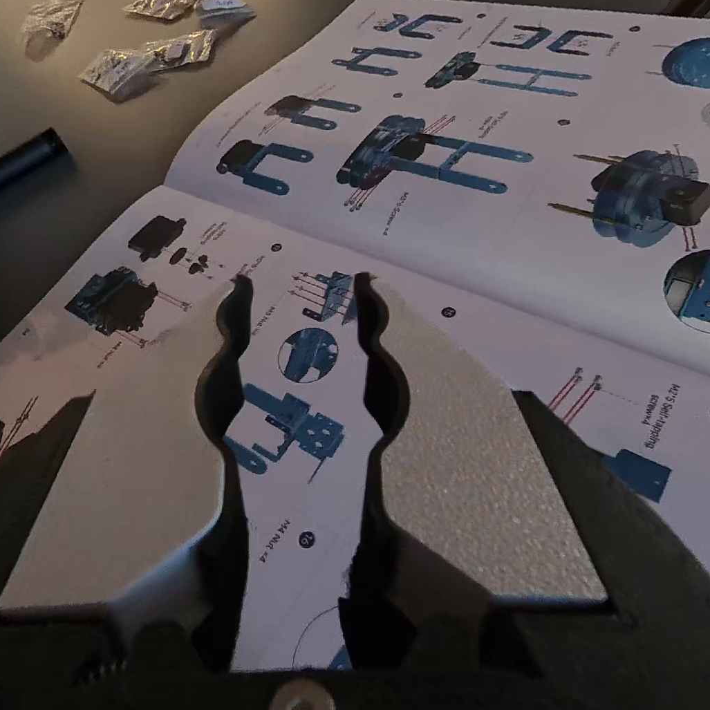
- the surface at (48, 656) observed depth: 5.8 centimeters
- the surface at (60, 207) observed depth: 30.0 centimeters
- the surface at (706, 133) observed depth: 23.3 centimeters
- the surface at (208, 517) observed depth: 7.3 centimeters
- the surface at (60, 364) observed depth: 23.5 centimeters
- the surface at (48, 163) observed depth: 32.6 centimeters
